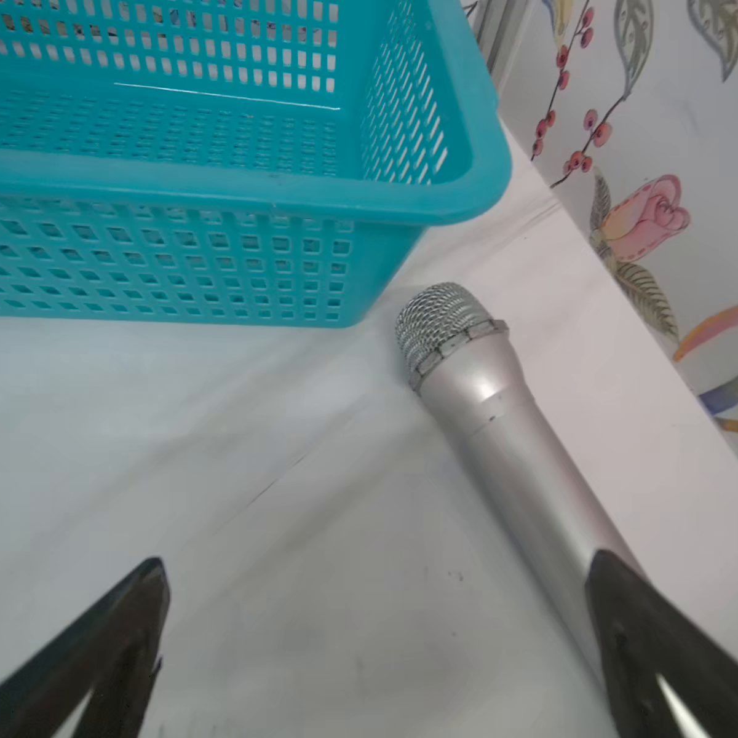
The picture puts the silver microphone at [497, 435] at a depth of 171 mm.
Lining my fingers up with the silver microphone at [497, 435] takes a sideways move of 51 mm to the right.
